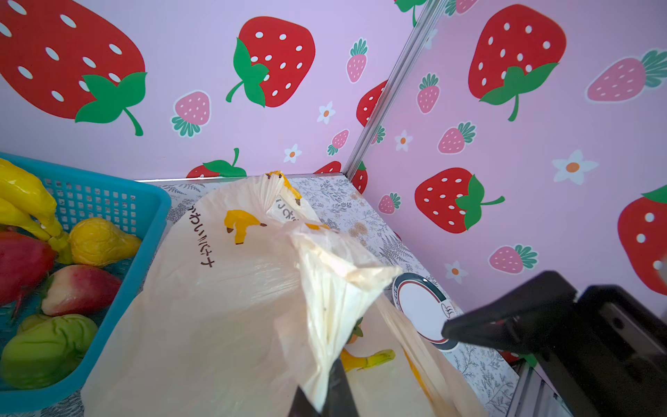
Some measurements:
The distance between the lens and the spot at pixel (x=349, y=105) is 704 mm.
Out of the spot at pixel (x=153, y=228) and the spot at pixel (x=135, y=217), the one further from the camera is the spot at pixel (x=135, y=217).
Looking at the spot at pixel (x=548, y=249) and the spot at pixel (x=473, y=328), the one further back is the spot at pixel (x=548, y=249).
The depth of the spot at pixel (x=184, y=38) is 400 mm.
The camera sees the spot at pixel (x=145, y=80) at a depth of 406 mm.
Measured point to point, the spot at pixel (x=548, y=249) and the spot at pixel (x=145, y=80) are 864 mm apart.
